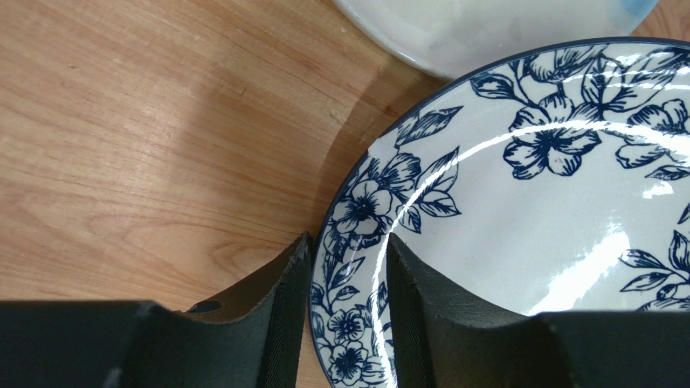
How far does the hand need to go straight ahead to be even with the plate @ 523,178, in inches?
0.7 in.
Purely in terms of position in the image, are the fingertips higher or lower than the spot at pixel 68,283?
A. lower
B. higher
B
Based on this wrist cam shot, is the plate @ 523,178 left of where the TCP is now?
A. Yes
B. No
B
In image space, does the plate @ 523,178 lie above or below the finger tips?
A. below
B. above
B
